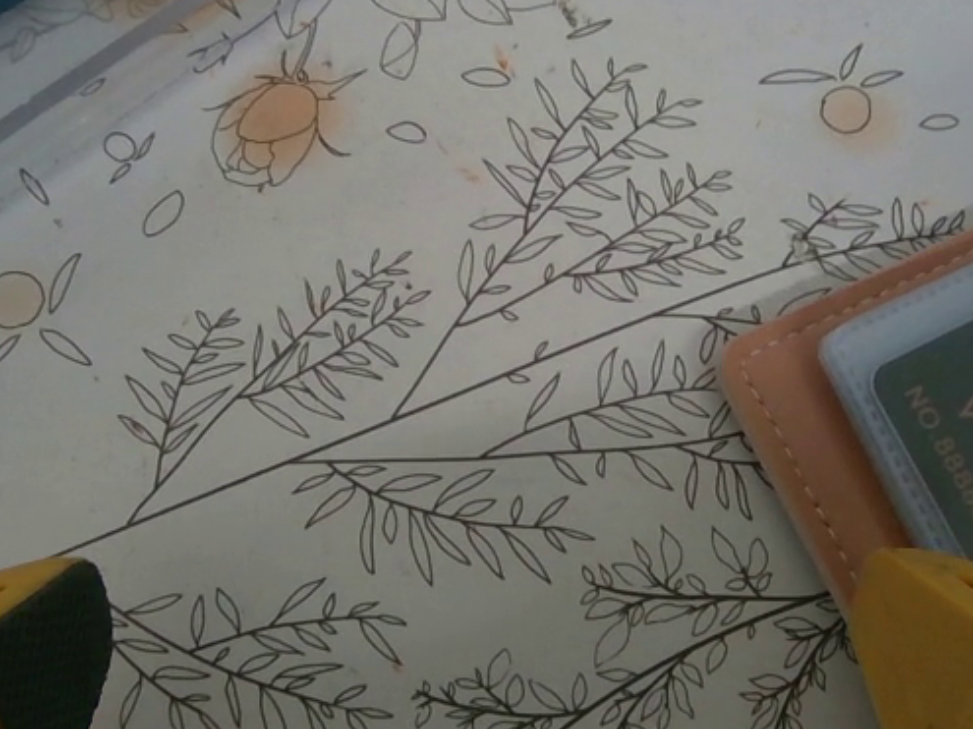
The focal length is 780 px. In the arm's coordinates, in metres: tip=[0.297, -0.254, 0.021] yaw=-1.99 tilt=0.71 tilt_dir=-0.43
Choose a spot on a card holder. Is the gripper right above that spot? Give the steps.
Card holder: at (791, 425)
Going straight down, the gripper lands at: (477, 583)
Gap right in the picture ≈ 0.044 m
Gap up in the picture ≈ 0.021 m
Picture right, in the arm's axes = (cos(yaw), sin(yaw)) = (cos(-1.99), sin(-1.99)) = (-0.407, -0.913)
Picture up, in the arm's axes = (-sin(yaw), cos(yaw)) = (0.913, -0.407)
Move = gap right × picture right + gap up × picture up = 0.044 × (-0.407, -0.913) + 0.021 × (0.913, -0.407) = (0.001, -0.049) m
Goal = tip + move = (0.297, -0.254) + (0.001, -0.049) = (0.298, -0.303) m
Length of the move = √(0.001² + (-0.049)²) = 0.049 m
Lined up (within 0.02 m)? 0.049 ≥ 0.02, so no
